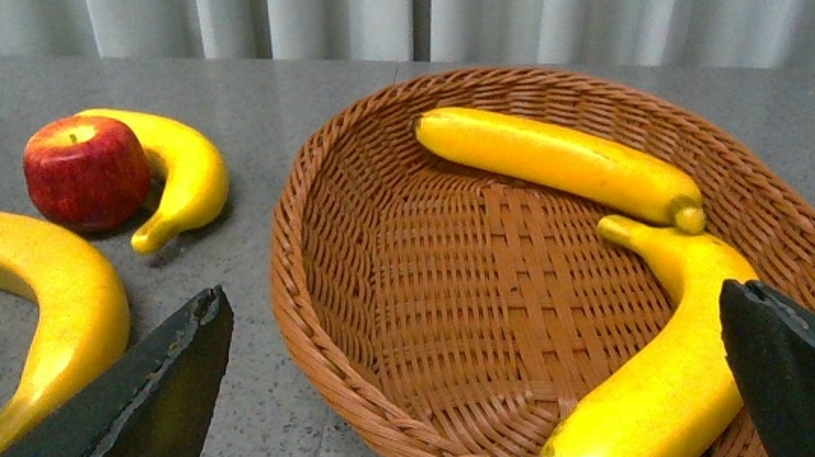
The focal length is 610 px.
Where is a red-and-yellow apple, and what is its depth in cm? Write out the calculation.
Position in the image: (85, 164)
Edge pixels: (73, 115), (101, 230)
Size in the image = √((101 - 73)² + (230 - 115)²) = 118 px
Physical size ≈ 7.3 cm
Distance from the camera = focal length × physical size / size in the image = 610 × 7.3 / 118 = 37.7 cm
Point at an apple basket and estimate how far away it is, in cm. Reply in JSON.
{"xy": [453, 300], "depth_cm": 31.3}
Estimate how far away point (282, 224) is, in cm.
28.4
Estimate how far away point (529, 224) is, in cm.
36.9
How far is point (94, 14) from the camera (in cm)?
63.2
